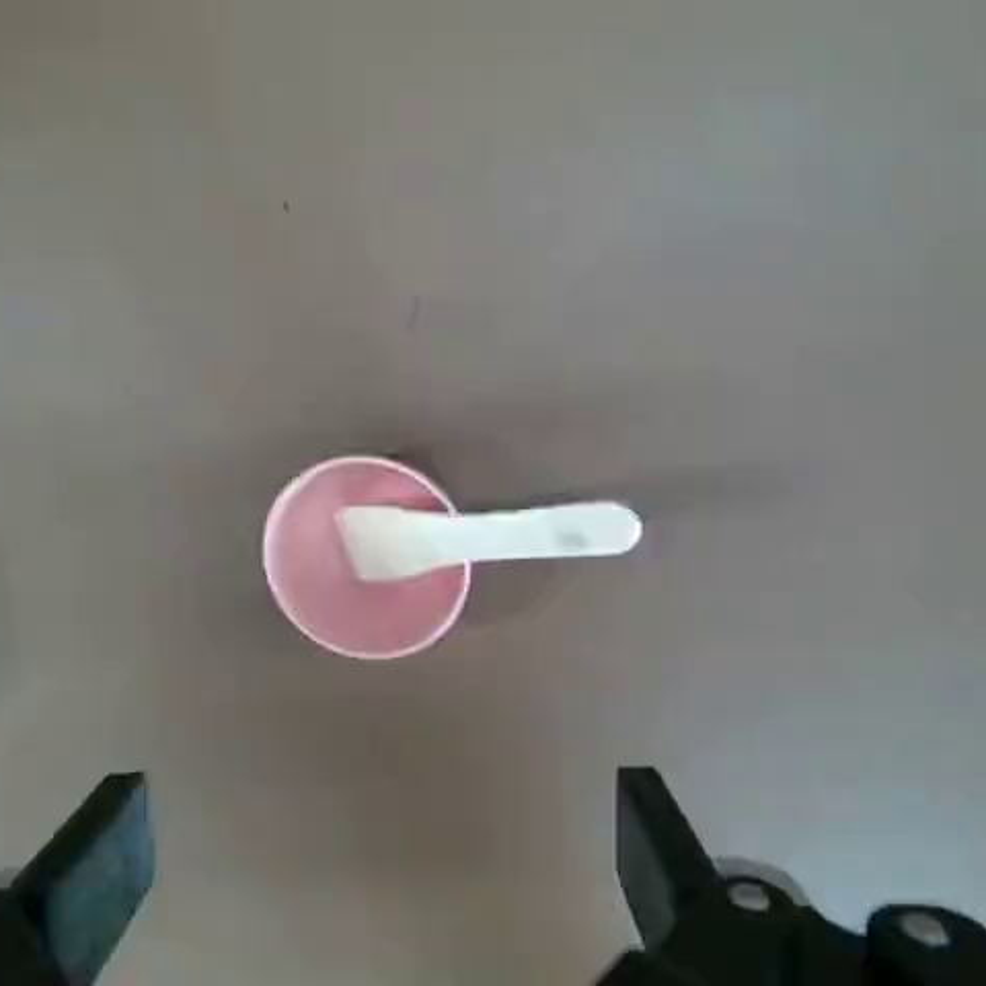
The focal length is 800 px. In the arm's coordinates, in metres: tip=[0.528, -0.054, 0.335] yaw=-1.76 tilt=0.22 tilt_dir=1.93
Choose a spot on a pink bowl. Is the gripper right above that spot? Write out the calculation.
Pink bowl: at (374, 621)
Going straight down, the gripper lands at: (528, 459)
Error right in the image ~ -0.087 m
Error up in the image ~ -0.095 m
Image right, in the arm's axes = (cos(yaw), sin(yaw)) = (cos(-1.76), sin(-1.76)) = (-0.188, -0.982)
Image up, in the arm's axes = (-sin(yaw), cos(yaw)) = (0.982, -0.188)
Move = error right * image right + error up * image up = -0.087 * (-0.188, -0.982) + (-0.095) * (0.982, -0.188) = (-0.077, 0.103) m
Goal = tip + move = (0.528, -0.054) + (-0.077, 0.103) = (0.451, 0.049) m
Length of the move = sqrt((-0.077)**2 + 0.103**2) = 0.129 m
Lined up (within 0.02 m)? 0.129 >= 0.02, so no
